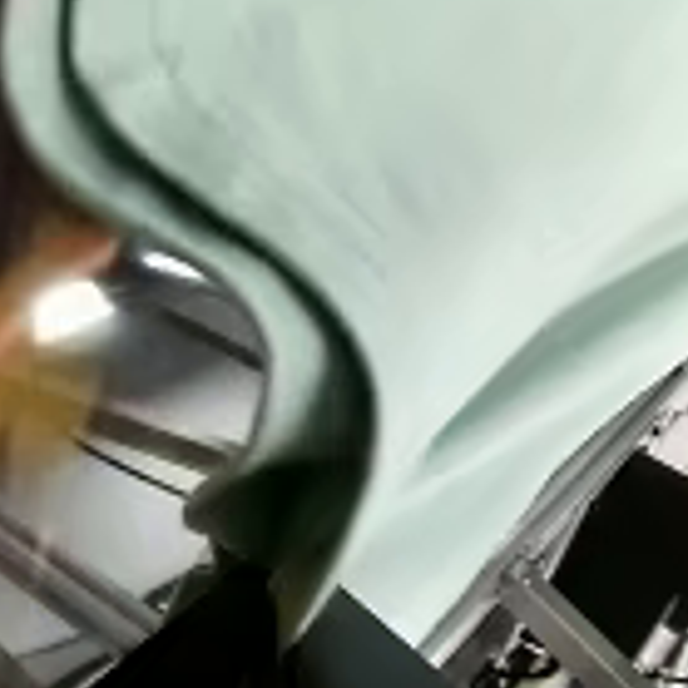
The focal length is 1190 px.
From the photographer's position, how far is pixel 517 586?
599 millimetres

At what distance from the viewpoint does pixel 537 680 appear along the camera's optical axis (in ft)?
2.52

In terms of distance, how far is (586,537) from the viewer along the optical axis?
2.409ft

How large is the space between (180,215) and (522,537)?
0.49 meters

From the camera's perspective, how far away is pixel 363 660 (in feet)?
0.46

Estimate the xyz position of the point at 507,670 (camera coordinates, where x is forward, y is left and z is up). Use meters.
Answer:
(0.761, -0.105, -0.210)

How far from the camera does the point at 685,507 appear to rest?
2.390 ft

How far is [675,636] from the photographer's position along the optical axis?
2.388ft

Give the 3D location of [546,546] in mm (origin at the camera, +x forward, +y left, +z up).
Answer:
(677, -115, -115)

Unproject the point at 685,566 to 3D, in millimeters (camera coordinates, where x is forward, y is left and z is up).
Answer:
(708, -201, -132)

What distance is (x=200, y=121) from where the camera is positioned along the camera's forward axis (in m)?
0.16

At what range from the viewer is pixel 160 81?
5.94 inches

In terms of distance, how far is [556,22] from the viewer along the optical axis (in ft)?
0.82
